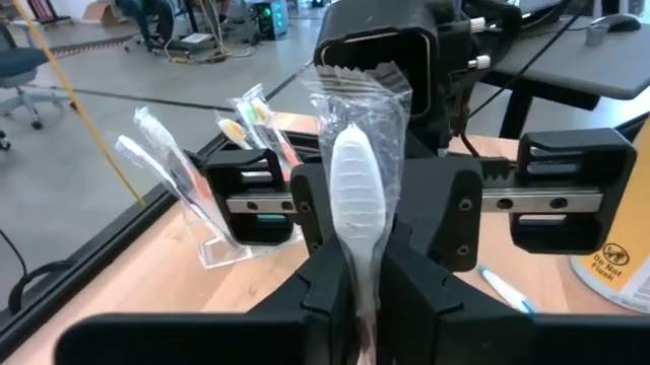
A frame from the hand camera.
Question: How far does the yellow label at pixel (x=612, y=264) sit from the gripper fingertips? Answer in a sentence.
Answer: The straight-line distance between the gripper tips and the yellow label at pixel (x=612, y=264) is 362 millimetres.

